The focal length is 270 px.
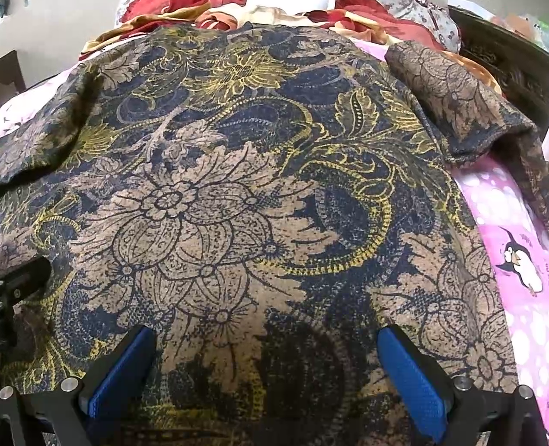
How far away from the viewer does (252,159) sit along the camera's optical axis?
0.160 metres

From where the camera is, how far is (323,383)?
0.276 feet

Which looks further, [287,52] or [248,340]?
[287,52]

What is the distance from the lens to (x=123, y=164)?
169 mm

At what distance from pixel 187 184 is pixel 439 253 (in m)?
0.147

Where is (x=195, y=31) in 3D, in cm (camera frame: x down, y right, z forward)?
(-25.2, -9.8, 26.9)

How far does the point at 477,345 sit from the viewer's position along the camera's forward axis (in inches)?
3.43

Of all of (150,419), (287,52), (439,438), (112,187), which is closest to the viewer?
(439,438)

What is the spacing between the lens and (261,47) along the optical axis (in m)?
0.235

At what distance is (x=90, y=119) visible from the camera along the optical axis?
0.220 meters

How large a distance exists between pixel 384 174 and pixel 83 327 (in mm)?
185

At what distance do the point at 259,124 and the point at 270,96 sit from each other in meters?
0.038

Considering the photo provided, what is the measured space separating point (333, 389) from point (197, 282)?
2.81 inches

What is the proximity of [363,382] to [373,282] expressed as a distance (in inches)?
1.76

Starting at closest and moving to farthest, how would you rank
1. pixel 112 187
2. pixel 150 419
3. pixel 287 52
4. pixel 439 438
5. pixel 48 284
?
pixel 439 438, pixel 150 419, pixel 48 284, pixel 112 187, pixel 287 52

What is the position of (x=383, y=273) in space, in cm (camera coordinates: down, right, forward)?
(2.3, 5.1, 11.4)

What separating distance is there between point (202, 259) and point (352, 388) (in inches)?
3.34

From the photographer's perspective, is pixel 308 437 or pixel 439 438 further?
pixel 308 437

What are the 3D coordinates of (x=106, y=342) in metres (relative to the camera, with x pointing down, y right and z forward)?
(0.049, -0.072, 0.088)

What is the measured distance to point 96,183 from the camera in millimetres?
155

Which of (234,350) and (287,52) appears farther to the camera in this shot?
(287,52)

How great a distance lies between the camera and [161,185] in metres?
0.150

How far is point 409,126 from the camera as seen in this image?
0.595 feet
